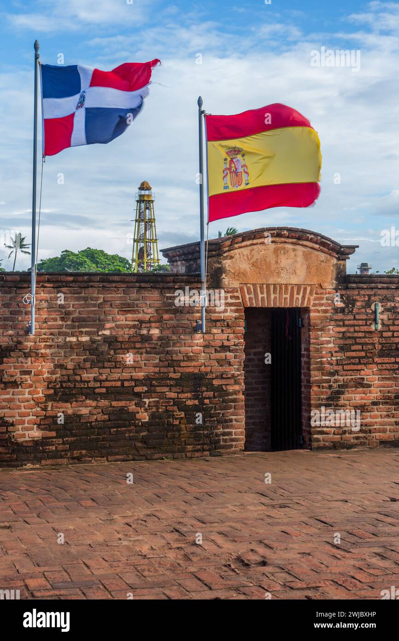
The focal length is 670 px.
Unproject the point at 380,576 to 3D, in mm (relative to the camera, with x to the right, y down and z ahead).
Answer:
(1355, 1914, 5027)

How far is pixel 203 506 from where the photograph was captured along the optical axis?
22.9 ft

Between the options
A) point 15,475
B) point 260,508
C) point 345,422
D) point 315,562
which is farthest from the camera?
point 345,422

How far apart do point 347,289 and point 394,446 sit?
256 centimetres

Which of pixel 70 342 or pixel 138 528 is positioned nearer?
pixel 138 528

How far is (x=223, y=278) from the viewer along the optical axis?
973cm

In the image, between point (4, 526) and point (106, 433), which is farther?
point (106, 433)

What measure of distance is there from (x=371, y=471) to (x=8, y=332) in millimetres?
5106

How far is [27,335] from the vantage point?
889cm

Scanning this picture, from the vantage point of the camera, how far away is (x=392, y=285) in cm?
1049

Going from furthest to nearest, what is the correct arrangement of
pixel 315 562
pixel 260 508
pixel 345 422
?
pixel 345 422 → pixel 260 508 → pixel 315 562

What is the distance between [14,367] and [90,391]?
105 cm

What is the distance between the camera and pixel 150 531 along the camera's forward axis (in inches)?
241

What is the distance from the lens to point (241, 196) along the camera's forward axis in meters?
9.51

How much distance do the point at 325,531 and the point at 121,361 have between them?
13.2 feet

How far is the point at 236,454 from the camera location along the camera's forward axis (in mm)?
9750

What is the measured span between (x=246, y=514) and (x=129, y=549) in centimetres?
149

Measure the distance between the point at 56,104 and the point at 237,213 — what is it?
2.84 m

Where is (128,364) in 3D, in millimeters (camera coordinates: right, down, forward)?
(-983, 601, 9266)

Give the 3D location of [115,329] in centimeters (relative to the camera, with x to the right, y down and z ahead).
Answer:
(-115, 12, 924)

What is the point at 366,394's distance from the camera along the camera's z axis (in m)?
10.3

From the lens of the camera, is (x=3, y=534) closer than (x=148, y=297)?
Yes

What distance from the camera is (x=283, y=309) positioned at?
1100cm
